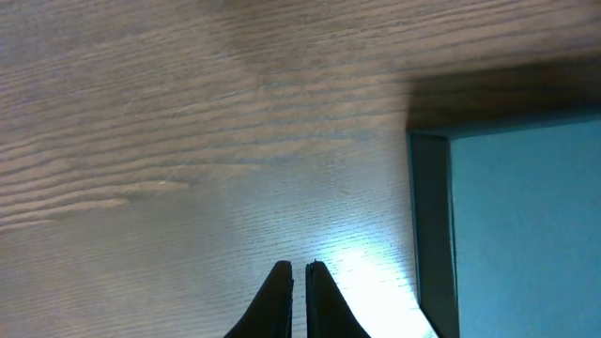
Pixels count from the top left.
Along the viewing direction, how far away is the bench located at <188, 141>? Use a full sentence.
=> From the viewpoint of this photo, the bench located at <188, 141> is 28.1 cm away.
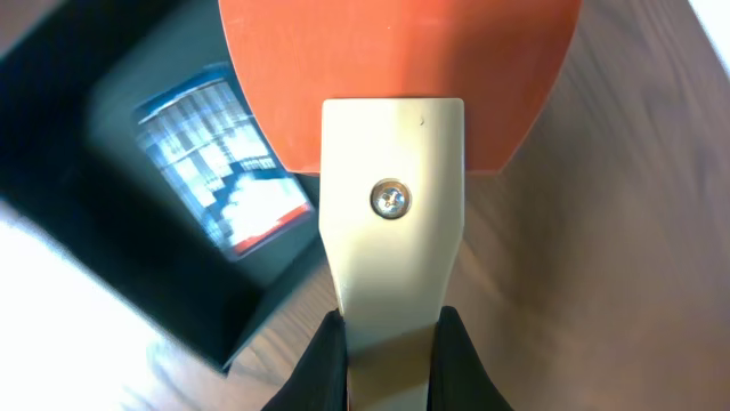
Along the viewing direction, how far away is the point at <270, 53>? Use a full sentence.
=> From the viewpoint of this photo, the point at <270, 53> is 8.5 cm away.
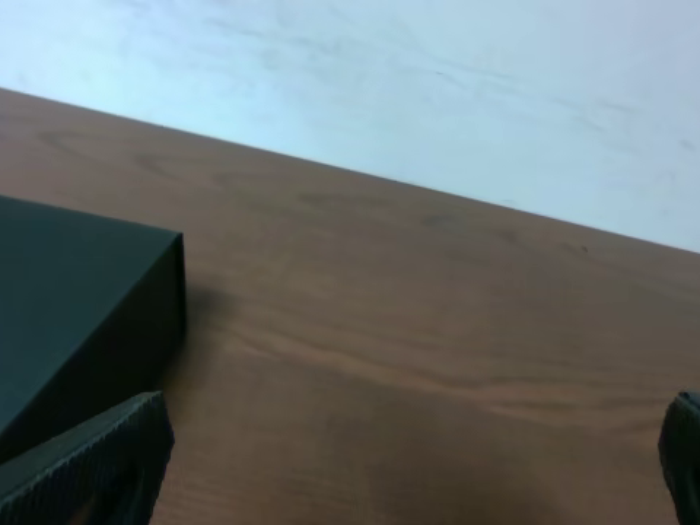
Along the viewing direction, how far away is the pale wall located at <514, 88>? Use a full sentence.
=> From the viewpoint of this photo, the pale wall located at <514, 88> is 53.6 cm away.
